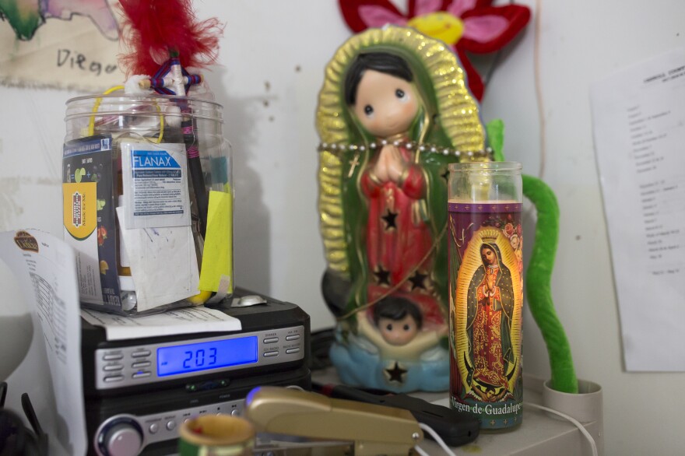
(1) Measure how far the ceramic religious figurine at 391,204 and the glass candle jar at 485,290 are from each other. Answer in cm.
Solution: 14.3 cm
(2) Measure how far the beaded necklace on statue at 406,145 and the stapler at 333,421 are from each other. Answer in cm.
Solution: 28.3 cm
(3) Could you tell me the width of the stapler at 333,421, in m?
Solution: My estimate is 0.030 m.
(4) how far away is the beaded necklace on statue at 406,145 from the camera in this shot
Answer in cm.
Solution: I'd say 80.1 cm.
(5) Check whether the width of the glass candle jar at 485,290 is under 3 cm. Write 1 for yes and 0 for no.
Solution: 0
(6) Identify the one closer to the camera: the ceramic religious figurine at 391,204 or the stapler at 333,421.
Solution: Closer: the stapler
